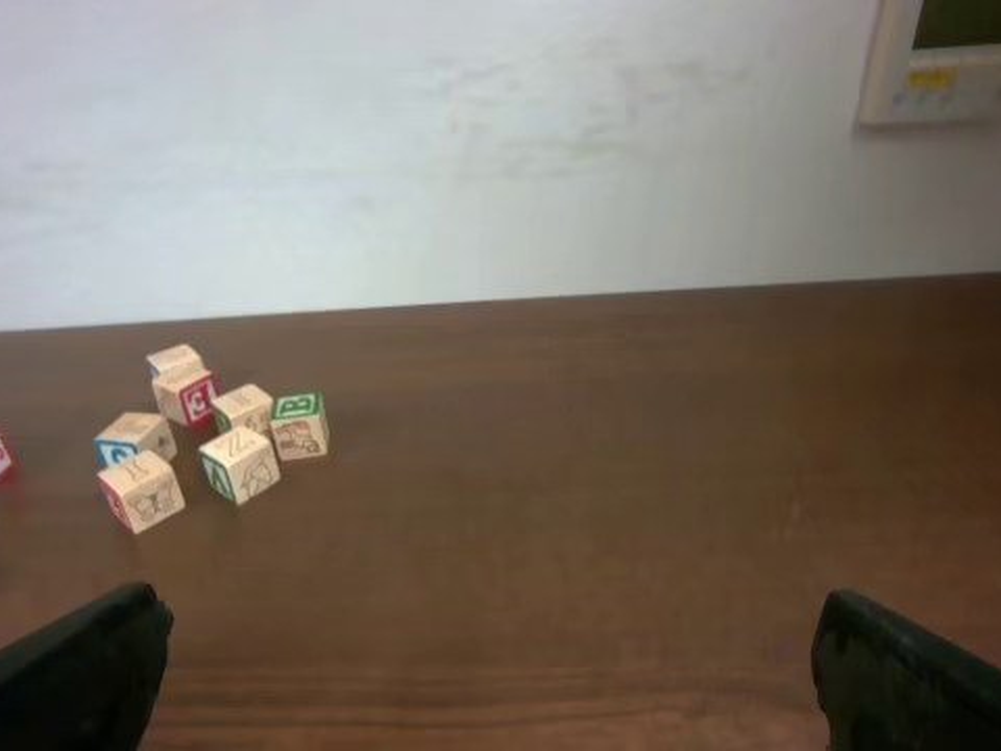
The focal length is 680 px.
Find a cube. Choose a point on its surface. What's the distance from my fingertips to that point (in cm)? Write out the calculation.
Where the fingertips would meet: at (484, 621), depth: about 9.5 cm
Cube: at (142, 491), depth: about 36.8 cm
Forward = object depth - fingertip depth = 36.8 - 9.5 = 27.3 cm
Right of the fingertips: about -18.7 cm
Down from the fingertips: about 3.0 cm
Distance = sqrt(forward^2 + right^2 + down^2) = sqrt(27.3^2 + (-18.7)^2 + 3.0^2) = 33.2 cm
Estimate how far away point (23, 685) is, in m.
0.07
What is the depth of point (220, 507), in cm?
39.0
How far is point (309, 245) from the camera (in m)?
0.60
